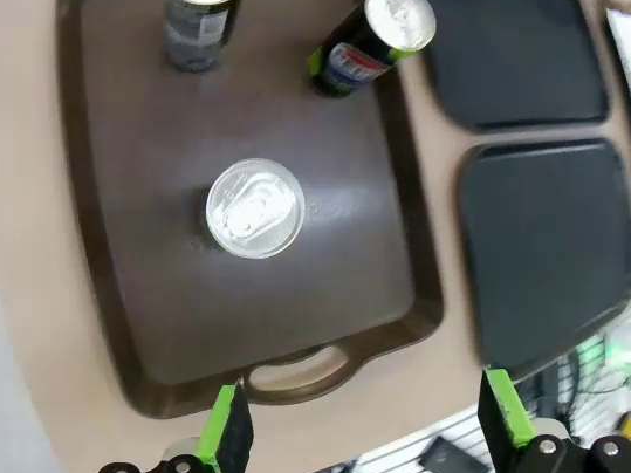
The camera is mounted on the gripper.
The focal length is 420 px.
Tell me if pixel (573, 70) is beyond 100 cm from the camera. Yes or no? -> No
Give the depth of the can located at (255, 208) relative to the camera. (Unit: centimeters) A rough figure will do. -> 22 cm
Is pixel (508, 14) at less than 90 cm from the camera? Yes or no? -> Yes
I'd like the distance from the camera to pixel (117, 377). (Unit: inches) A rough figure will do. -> 11 in
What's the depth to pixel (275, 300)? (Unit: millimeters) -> 350 mm
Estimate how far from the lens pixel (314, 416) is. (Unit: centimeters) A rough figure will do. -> 37 cm
